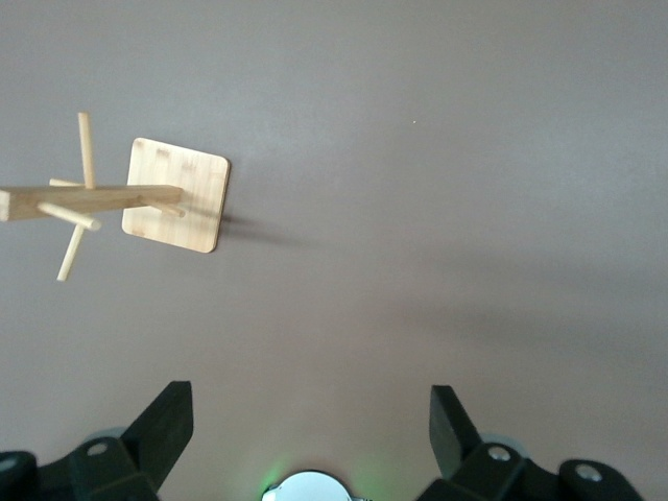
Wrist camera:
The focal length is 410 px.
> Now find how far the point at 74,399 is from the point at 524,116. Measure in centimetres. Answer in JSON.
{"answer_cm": 92.9}
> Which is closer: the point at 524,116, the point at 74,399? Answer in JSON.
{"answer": "point at 524,116"}
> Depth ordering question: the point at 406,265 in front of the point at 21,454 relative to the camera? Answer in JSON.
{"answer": false}
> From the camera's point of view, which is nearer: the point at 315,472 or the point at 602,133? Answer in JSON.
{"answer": "point at 602,133"}
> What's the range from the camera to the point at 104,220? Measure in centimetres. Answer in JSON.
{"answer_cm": 69.0}
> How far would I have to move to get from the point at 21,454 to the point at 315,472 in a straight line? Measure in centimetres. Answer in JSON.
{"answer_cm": 72.4}
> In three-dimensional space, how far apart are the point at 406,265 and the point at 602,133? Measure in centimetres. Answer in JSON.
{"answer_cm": 36.0}
